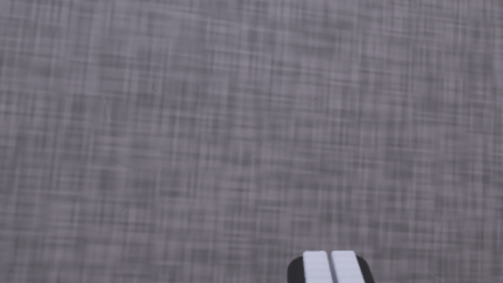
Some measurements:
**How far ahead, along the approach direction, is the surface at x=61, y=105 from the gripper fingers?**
8.9 cm.

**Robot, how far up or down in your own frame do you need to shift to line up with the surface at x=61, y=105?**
About 2.8 cm up.

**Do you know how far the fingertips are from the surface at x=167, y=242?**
Around 10.1 cm, I'd say.

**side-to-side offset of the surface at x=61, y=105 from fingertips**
From here, 11.2 cm to the left.

